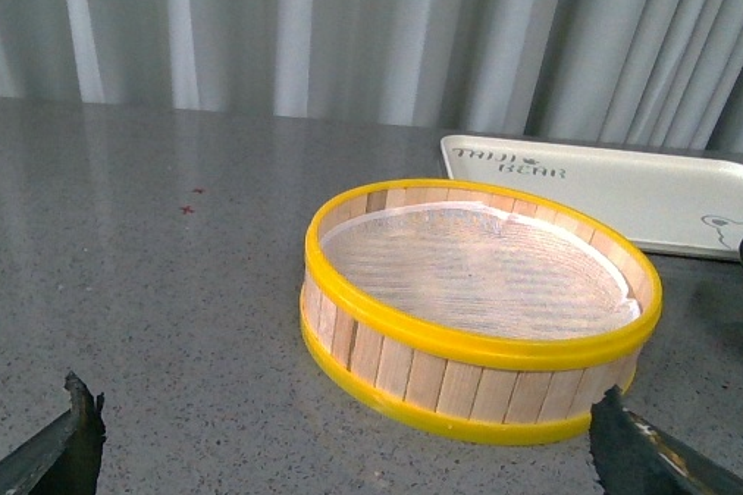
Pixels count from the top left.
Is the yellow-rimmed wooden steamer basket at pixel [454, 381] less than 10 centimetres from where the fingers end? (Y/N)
N
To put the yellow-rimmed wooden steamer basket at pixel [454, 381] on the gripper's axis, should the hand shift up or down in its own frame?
down
